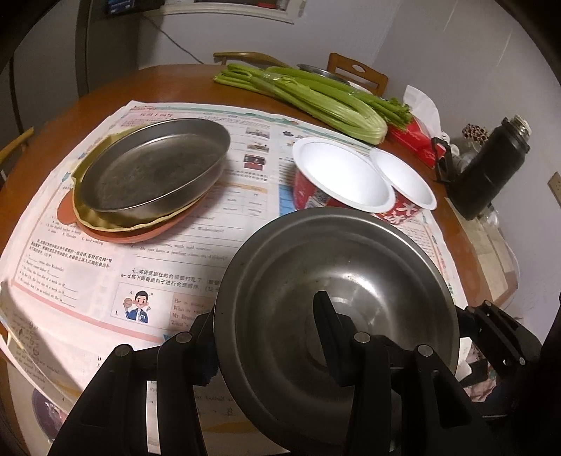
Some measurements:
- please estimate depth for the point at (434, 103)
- Approx. 68.3 centimetres.
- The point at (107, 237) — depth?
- Approx. 11.3 centimetres.
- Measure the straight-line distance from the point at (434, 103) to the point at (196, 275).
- Approx. 120.8 centimetres.
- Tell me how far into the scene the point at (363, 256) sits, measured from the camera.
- Approx. 14.4 centimetres.
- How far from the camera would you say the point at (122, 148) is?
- Approx. 16.7 centimetres.
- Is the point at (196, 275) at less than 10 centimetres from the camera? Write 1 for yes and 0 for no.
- 0
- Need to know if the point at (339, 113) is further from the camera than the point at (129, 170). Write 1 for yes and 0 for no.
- 1
